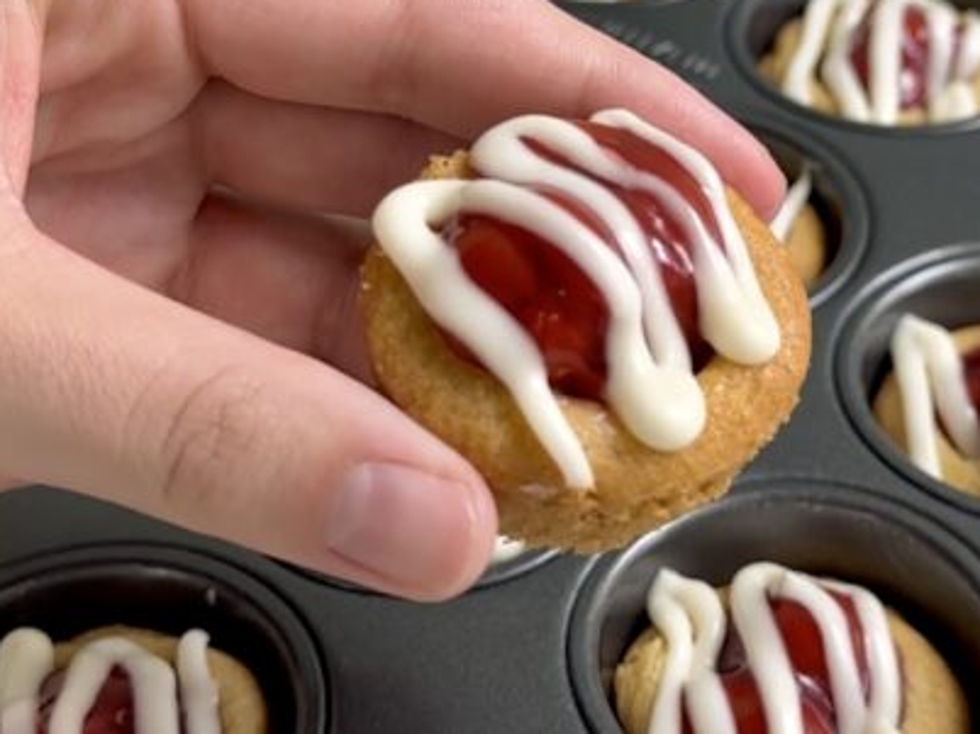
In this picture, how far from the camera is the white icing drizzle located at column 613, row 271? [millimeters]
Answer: About 276 millimeters.
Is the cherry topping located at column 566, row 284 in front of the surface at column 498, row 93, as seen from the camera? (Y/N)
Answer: Y.
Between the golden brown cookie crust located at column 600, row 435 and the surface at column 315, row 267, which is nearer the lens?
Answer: The golden brown cookie crust located at column 600, row 435.
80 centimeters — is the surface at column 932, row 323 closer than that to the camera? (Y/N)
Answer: Y.
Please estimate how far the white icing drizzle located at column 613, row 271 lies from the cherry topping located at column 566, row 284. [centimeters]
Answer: About 0.5 centimeters.
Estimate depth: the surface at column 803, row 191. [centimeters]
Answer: About 39.0 centimeters.
